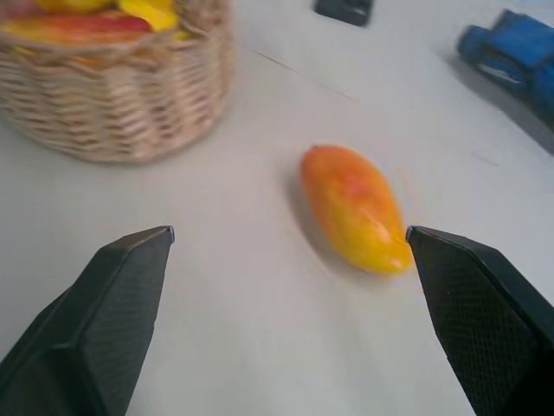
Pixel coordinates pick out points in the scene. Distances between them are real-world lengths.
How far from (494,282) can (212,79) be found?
237 mm

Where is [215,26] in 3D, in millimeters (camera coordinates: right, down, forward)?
(-38, -122, 232)

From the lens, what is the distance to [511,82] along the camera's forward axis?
1.312 ft

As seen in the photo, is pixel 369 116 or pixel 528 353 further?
pixel 369 116

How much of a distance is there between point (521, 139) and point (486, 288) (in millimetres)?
377

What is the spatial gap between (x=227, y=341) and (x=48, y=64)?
0.618 feet

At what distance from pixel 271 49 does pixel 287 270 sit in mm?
262

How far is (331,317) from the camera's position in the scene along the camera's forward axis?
0.22 metres

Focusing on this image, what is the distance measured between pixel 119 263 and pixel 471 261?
0.241ft

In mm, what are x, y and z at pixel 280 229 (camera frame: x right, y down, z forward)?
(7, 17, 256)

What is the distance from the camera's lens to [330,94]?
351 millimetres

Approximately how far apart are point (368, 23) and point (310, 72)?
15.3 centimetres

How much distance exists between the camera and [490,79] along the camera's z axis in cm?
41.5

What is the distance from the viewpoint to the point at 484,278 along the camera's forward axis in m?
0.07

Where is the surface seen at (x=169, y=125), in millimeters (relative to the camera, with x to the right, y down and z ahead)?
(-75, -59, 250)

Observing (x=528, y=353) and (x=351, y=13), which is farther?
(x=351, y=13)

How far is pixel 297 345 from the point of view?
0.21m

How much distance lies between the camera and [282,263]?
0.24 metres

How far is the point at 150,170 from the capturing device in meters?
0.27

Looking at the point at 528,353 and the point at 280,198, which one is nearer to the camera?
the point at 528,353

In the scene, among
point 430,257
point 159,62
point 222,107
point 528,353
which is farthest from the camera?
point 222,107

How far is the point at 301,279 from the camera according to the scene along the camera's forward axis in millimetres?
235

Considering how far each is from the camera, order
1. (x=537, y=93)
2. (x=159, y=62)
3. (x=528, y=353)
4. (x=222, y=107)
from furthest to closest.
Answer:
1. (x=537, y=93)
2. (x=222, y=107)
3. (x=159, y=62)
4. (x=528, y=353)
